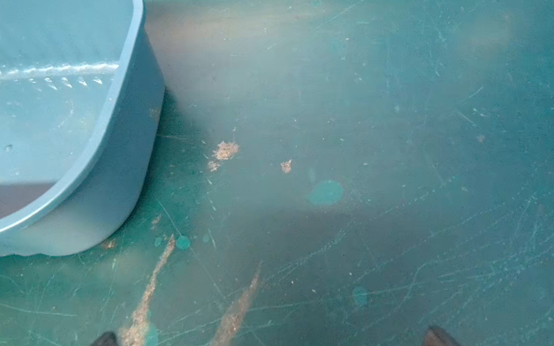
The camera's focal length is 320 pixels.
**Question:** What's the depth to the spot at pixel x=431, y=345, in m?
**Answer:** 0.093 m

**Question:** Let me know the depth of the spot at pixel x=311, y=332. I need it in m.
**Answer:** 0.155 m

**Question:** How far off is the spot at pixel x=261, y=172 from the spot at pixel x=311, y=332, in m?
**Answer:** 0.085 m

**Question:** Where along the depth axis is the spot at pixel x=261, y=172, counting from the camera, in m?
**Answer:** 0.195 m

